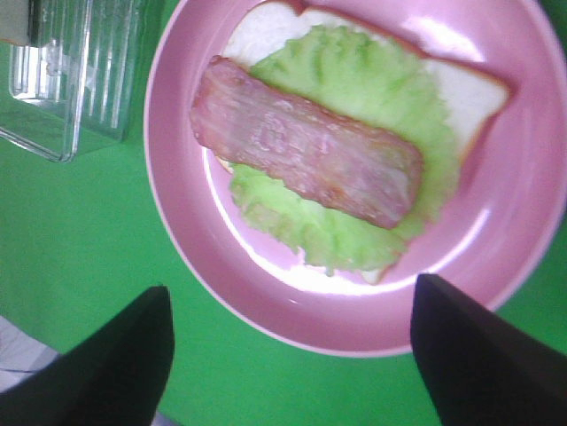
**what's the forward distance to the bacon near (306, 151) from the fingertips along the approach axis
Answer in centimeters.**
10.5 centimeters.

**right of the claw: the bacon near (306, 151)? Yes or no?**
Yes.

